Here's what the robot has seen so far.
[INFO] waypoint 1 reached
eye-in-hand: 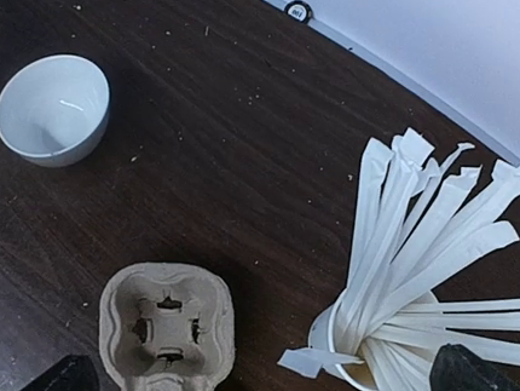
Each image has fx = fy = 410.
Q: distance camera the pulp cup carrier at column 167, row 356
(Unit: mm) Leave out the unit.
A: 332
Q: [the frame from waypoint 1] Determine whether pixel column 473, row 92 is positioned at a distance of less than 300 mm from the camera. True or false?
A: False
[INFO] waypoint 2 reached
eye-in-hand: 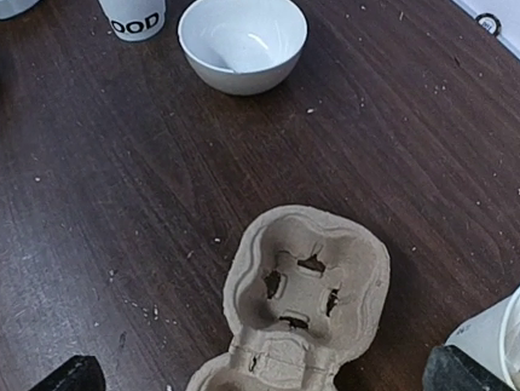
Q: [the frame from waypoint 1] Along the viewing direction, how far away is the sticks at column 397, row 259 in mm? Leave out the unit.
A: 218
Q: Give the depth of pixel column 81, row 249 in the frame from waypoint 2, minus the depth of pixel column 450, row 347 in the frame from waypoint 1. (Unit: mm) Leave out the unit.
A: 231
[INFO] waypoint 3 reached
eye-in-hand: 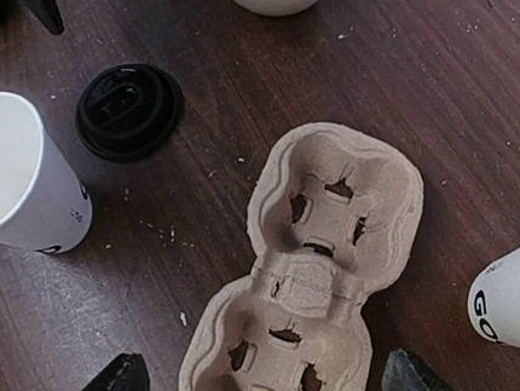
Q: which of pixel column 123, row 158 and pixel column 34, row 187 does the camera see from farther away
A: pixel column 123, row 158
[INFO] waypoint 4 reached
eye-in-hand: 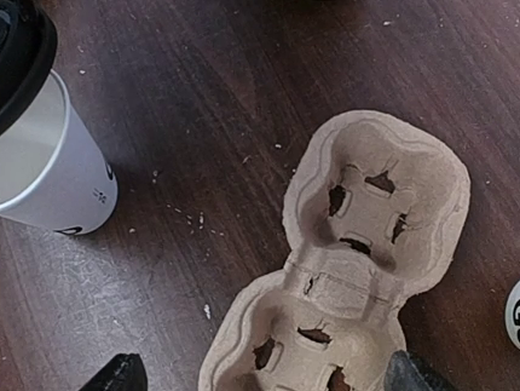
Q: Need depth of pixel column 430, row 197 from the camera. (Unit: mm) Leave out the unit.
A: 254
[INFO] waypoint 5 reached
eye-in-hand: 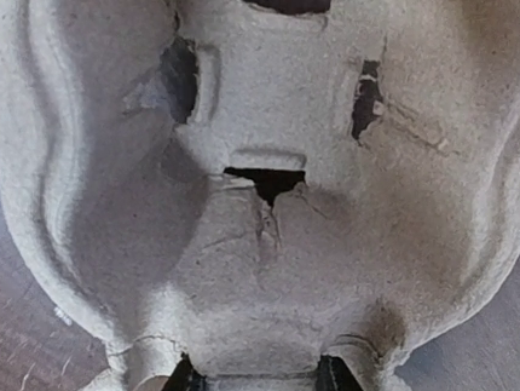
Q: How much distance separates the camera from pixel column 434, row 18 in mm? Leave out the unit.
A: 78
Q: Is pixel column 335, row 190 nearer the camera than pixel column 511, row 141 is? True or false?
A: False
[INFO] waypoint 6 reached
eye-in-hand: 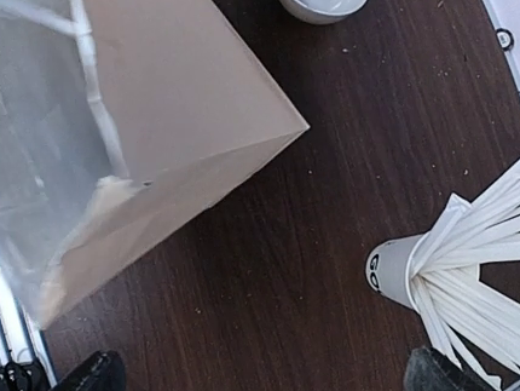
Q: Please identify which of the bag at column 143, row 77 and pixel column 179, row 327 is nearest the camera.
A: bag at column 143, row 77
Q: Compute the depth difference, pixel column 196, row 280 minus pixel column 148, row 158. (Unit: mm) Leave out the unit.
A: 261
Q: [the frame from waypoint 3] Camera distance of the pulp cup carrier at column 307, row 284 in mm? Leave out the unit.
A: 240
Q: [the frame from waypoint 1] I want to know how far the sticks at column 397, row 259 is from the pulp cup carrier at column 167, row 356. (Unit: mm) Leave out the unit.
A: 219
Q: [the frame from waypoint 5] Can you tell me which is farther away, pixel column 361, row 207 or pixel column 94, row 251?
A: pixel column 361, row 207
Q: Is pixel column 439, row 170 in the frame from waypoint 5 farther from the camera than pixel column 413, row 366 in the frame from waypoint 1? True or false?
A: False
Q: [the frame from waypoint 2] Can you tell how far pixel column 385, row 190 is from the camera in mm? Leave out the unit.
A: 348
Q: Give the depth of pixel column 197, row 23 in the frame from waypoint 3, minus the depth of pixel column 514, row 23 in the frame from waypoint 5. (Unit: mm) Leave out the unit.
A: 291
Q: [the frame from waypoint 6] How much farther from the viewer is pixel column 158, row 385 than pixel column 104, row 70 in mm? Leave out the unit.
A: 254
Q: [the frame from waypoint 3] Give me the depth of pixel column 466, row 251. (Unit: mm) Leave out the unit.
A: 289
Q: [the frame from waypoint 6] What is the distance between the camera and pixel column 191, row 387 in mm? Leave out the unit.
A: 402
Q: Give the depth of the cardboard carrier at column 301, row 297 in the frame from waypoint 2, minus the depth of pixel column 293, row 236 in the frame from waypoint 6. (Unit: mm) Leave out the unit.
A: -134
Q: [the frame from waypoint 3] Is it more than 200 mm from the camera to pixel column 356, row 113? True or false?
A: True
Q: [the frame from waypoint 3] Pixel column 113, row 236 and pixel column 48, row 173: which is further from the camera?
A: pixel column 113, row 236
